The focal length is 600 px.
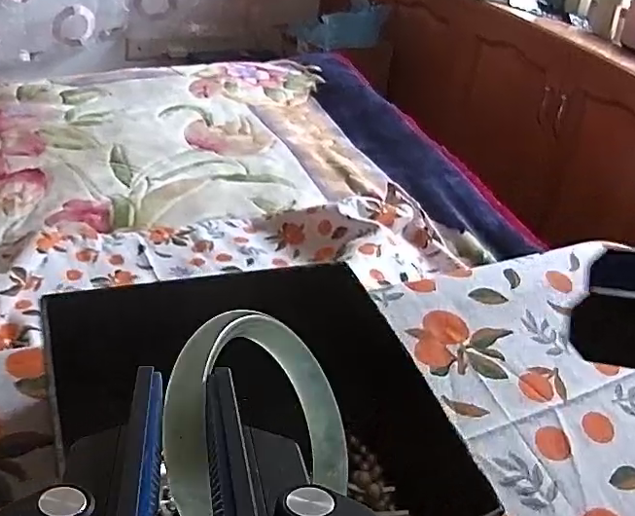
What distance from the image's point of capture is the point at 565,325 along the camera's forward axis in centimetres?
34.4

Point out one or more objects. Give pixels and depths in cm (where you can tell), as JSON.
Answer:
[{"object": "pale green jade bangle", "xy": [318, 413]}, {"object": "brown bead necklace", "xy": [373, 478]}, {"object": "wooden counter", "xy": [624, 101], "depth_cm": 124.2}, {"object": "black open box", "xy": [367, 354], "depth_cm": 23.8}]

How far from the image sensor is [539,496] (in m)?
0.243

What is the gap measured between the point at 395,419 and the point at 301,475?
13.4 centimetres

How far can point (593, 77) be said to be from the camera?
130.2cm

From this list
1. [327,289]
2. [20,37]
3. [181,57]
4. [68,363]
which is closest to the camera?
[68,363]

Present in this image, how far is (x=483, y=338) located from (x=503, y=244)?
67.9 centimetres

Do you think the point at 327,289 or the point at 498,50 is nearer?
the point at 327,289

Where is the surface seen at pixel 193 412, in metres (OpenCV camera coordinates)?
(-0.027, 0.035, 0.130)

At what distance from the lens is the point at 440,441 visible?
198 millimetres

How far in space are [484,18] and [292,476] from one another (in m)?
1.683

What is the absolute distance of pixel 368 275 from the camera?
69.8 cm

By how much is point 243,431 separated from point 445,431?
115mm

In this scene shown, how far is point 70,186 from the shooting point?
85.1 cm

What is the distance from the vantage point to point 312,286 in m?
0.248

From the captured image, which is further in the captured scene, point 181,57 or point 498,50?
point 181,57

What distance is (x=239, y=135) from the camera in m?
1.073

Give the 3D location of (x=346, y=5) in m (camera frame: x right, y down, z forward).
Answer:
(0.136, -0.905, 2.041)
